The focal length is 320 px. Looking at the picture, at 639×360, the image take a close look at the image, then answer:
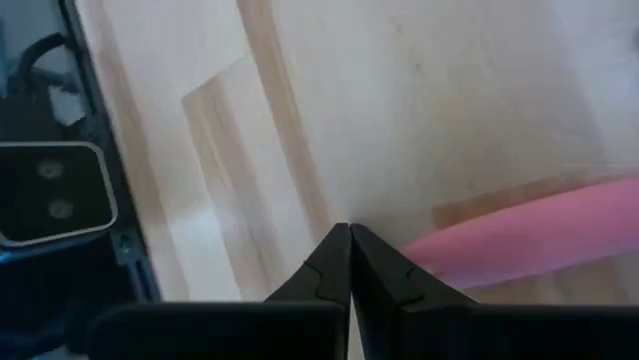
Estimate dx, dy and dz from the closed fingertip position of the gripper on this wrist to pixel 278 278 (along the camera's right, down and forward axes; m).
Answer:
(-0.026, 0.017, 0.008)

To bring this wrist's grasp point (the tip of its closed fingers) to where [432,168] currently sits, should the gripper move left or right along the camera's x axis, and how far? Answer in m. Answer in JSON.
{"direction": "right", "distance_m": 0.020}

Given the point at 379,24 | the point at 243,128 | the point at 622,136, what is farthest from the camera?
the point at 243,128

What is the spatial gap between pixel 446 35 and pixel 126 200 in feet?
0.50

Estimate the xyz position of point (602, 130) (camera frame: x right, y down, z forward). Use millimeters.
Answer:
(62, -11, 70)

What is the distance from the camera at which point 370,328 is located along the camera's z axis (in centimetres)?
7.5

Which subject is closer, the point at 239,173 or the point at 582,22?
the point at 582,22

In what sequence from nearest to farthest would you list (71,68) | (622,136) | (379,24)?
1. (622,136)
2. (379,24)
3. (71,68)

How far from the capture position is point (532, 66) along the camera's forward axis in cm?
7.5

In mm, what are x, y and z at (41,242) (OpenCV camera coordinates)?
(-118, 26, 135)

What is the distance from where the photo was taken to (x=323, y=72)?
0.10 meters

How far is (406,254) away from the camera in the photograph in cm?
9.2

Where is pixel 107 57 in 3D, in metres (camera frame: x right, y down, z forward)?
(-0.097, -0.056, 0.146)

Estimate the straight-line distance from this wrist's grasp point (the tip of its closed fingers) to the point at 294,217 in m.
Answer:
0.02

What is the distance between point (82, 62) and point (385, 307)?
0.18 meters

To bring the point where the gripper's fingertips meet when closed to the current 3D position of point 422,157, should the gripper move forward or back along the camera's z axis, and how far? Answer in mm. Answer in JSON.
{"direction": "back", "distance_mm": 21}

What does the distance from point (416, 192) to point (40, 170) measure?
16.0cm

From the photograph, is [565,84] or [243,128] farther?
[243,128]

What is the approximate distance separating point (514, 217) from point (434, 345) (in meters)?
0.05

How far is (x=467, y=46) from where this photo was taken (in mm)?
80

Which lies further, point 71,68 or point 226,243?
point 71,68

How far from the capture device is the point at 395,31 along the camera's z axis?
8.7 cm

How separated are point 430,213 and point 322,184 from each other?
3.4cm

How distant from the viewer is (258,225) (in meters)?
0.12

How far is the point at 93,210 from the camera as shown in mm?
154

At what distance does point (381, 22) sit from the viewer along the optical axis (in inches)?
3.50
